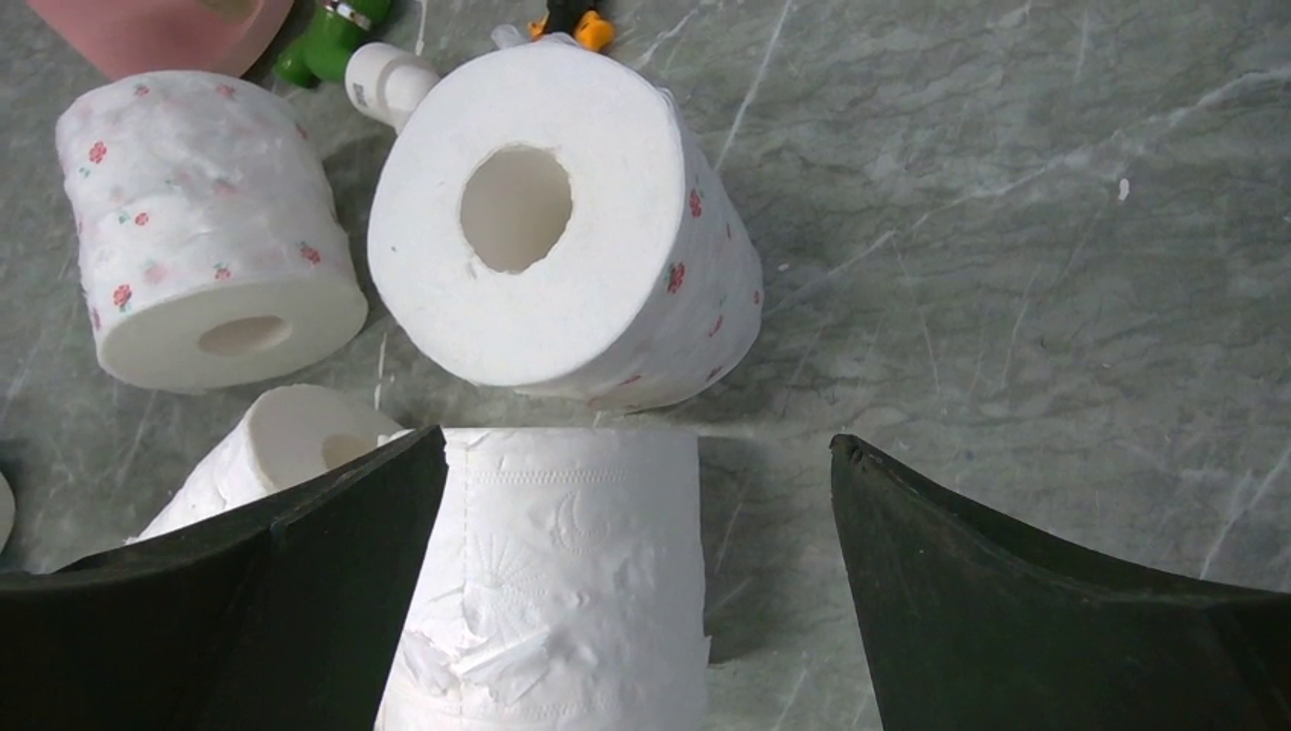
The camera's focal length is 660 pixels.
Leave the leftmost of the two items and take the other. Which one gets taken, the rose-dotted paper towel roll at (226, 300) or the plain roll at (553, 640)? the plain roll
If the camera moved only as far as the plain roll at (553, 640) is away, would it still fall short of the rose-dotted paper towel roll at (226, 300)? yes
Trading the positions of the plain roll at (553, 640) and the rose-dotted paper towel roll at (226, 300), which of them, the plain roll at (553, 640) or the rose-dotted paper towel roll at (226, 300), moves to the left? the plain roll
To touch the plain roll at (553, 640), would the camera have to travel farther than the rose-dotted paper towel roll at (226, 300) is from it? no
